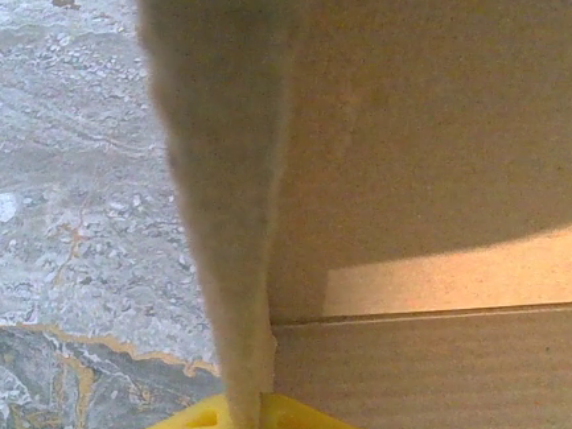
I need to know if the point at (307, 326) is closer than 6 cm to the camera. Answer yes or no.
no
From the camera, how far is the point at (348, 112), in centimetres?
about 8.0 cm
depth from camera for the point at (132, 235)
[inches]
about 6.1 in
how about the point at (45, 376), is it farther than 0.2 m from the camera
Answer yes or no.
no
